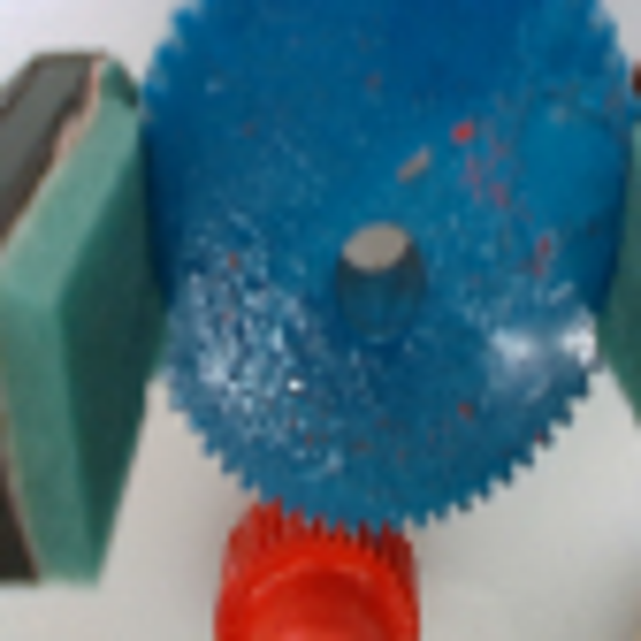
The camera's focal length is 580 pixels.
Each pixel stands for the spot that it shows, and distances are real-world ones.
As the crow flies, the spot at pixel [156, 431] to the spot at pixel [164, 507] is 0.06 m.
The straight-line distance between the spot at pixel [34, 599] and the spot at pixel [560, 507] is 0.41 m.
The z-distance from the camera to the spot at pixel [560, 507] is 0.38 m.
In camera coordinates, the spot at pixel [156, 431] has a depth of 0.36 m.
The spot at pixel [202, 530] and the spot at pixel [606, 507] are 0.29 m apart.
